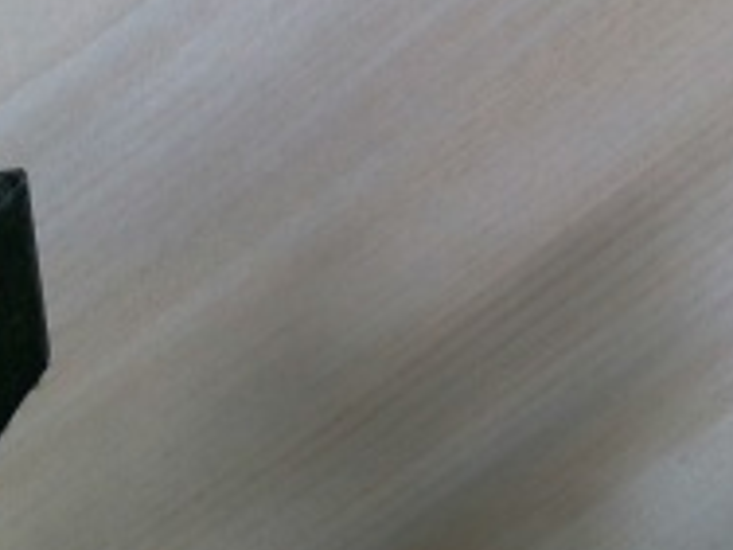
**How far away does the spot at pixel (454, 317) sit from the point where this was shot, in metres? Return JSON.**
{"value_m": 0.131}

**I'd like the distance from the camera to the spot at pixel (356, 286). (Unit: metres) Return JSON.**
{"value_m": 0.133}

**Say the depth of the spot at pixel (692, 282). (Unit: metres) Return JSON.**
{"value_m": 0.129}

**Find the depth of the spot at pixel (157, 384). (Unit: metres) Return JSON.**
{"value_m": 0.135}

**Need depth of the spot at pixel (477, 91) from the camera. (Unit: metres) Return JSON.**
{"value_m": 0.131}

